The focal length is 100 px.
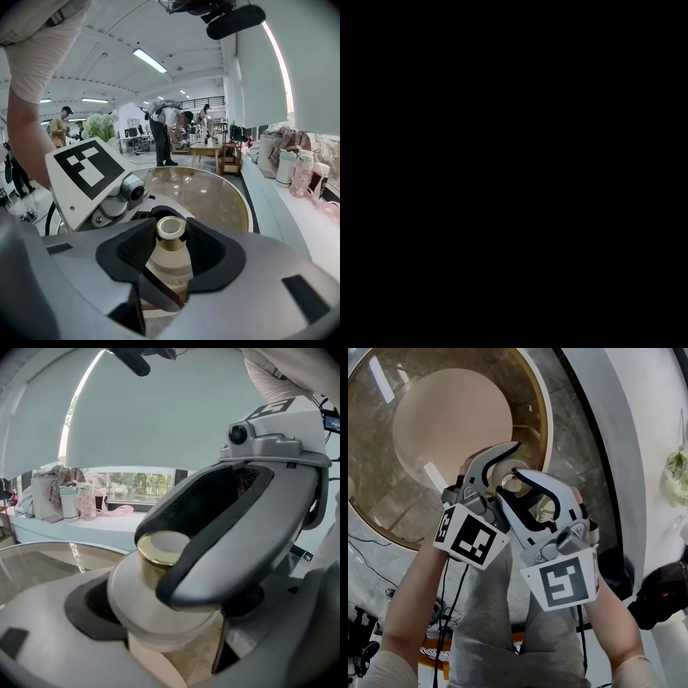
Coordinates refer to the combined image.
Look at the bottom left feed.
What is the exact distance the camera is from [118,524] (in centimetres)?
45.2

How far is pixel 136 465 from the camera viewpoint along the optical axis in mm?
508

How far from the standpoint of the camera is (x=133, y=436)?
1.479 feet

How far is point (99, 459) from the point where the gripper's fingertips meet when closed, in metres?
0.682

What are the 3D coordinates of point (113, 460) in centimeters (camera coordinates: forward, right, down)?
(48.4, -32.2, -33.0)

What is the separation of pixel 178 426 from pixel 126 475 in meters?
0.507

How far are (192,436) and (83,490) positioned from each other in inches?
25.29

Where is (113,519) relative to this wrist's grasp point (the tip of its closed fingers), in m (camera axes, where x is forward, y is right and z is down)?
(0.382, -0.306, -0.043)

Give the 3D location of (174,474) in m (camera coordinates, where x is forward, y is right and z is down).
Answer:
(0.559, 0.029, -0.256)

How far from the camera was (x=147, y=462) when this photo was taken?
1.663 ft

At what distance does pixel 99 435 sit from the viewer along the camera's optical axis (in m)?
0.421

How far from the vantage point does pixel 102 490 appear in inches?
20.28

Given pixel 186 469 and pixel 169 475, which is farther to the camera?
pixel 169 475

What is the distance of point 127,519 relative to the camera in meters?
0.519

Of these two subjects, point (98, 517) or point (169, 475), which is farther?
point (169, 475)

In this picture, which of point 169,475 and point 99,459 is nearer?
point 99,459

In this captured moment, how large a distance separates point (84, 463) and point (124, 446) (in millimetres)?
278

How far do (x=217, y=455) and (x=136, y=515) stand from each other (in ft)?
2.025

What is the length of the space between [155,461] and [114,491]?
19.31 inches

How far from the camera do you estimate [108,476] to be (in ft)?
2.360

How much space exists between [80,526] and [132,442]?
0.513 metres

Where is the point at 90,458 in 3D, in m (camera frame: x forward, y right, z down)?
(0.457, -0.484, -0.360)

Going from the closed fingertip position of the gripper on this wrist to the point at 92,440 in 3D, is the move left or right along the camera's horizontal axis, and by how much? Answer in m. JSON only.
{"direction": "left", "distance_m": 0.478}

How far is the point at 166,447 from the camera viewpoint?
487 mm
